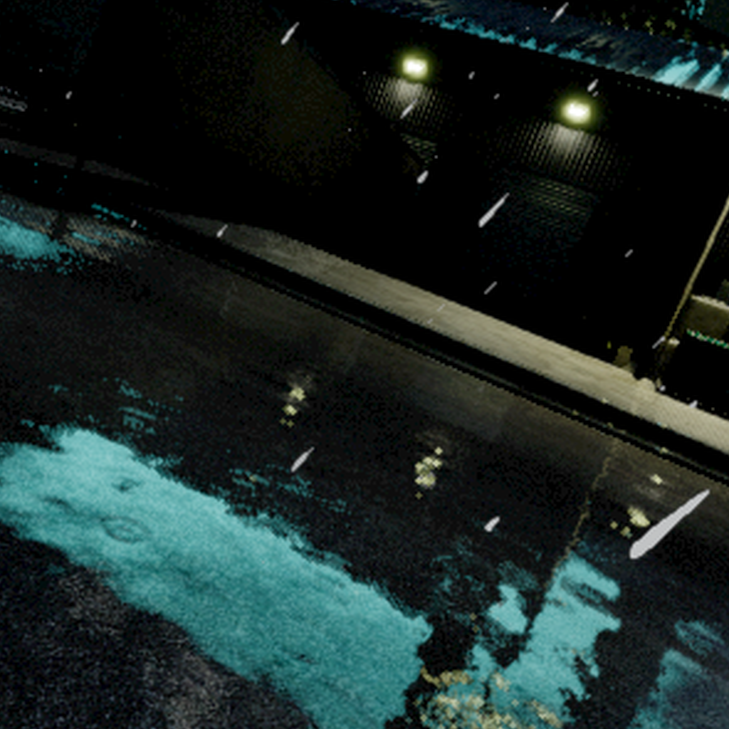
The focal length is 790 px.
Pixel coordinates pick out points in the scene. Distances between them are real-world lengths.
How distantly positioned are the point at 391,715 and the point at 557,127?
22682mm

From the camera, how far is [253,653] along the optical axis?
2788 millimetres

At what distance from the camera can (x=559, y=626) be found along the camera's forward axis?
403 cm

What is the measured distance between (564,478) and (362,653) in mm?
4159

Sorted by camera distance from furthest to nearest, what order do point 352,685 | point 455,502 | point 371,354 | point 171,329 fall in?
point 371,354 > point 171,329 > point 455,502 > point 352,685

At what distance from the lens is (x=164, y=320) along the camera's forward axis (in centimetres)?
694

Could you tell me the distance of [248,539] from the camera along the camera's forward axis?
3.58 m

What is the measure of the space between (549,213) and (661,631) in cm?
2049

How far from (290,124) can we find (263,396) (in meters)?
11.5

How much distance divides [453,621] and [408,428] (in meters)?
2.96

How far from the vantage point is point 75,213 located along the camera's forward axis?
435 inches

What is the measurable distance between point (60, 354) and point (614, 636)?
11.9 feet

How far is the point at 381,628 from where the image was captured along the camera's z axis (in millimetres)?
3312

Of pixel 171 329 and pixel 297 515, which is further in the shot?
pixel 171 329

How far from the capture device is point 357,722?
8.74ft

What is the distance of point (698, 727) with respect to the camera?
3602mm

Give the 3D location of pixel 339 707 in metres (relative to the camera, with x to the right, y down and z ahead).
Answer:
(-0.10, 1.16, 2.70)

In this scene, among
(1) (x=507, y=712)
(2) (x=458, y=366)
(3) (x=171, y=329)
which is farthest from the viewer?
(2) (x=458, y=366)

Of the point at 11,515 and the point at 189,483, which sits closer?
the point at 11,515

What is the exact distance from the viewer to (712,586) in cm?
558

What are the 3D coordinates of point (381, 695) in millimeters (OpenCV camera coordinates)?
(45, 1177, 2868)

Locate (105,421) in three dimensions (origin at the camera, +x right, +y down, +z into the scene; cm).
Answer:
(-145, 31, 423)

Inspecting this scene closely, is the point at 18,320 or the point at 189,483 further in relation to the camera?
the point at 18,320
